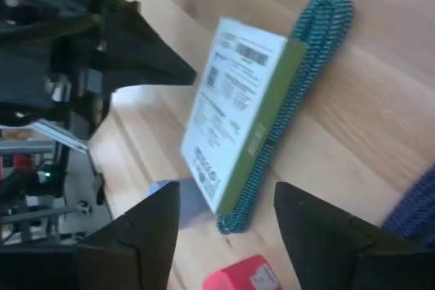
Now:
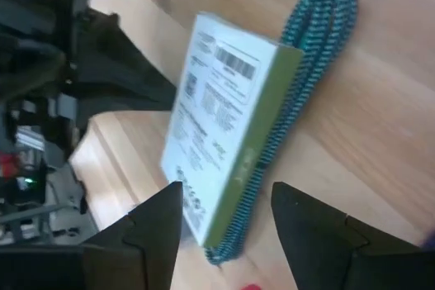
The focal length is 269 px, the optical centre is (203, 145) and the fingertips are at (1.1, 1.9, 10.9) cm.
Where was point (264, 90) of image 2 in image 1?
[274, 75]
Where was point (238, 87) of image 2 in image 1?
[253, 73]
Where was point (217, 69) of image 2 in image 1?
[236, 61]
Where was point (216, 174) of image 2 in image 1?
[231, 147]
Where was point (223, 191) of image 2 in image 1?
[236, 163]
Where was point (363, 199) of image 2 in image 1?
[357, 172]
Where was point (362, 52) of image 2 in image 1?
[357, 48]
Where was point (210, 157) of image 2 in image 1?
[227, 133]
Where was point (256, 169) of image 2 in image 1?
[265, 145]
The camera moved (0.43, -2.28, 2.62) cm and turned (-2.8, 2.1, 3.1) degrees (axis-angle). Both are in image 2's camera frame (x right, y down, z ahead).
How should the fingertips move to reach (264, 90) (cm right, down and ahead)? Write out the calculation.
Same point in image 1: (274, 75)
Lens distortion: small
Corrected for the turn = (274, 75) rotated by (2.8, -2.1, -3.1) degrees = (260, 58)
Parallax in y = 58 − 90 = -32 px
Pixels from centre = 58 − 145 = -87 px
Depth = (focal length × move down − pixels from centre × move ahead) ÷ parallax = (269 × (-2.28) − (-87) × 2.62) ÷ (-32) = (-613.32 − (-227.94)) ÷ (-32) = -385.38 ÷ (-32) = 12.0 cm
Right of the camera = (x − centre x) × depth ÷ focal length = (264 − 203) × 12.0 ÷ 269 = 2.7 cm
Down from the camera = (y − centre y) × depth ÷ focal length = (90 − 145) × 12.0 ÷ 269 = -2.5 cm
Offset = (right, down, depth) − fingertips = (2.7, -2.5, 12.0) − (1.1, 1.9, 10.9) = (1.6, -4.4, 1.1) cm
Between the fingers? no
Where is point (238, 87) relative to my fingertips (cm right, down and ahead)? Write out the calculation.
Same point in image 1: (253, 73)
Lens distortion: small
Corrected for the turn = (253, 73) rotated by (2.8, -2.1, -3.1) degrees = (239, 57)
Parallax in y = 57 − 87 = -30 px
Pixels from centre = 57 − 145 = -88 px
Depth = (focal length × move down − pixels from centre × move ahead) ÷ parallax = (269 × (-2.28) − (-88) × 2.62) ÷ (-30) = (-613.32 − (-230.56)) ÷ (-30) = -382.76 ÷ (-30) = 12.8 cm
Right of the camera = (x − centre x) × depth ÷ focal length = (238 − 203) × 12.8 ÷ 269 = 1.7 cm
Down from the camera = (y − centre y) × depth ÷ focal length = (87 − 145) × 12.8 ÷ 269 = -2.8 cm
Offset = (right, down, depth) − fingertips = (1.7, -2.8, 12.8) − (1.1, 1.9, 10.9) = (0.6, -4.7, 1.9) cm
Between the fingers? no
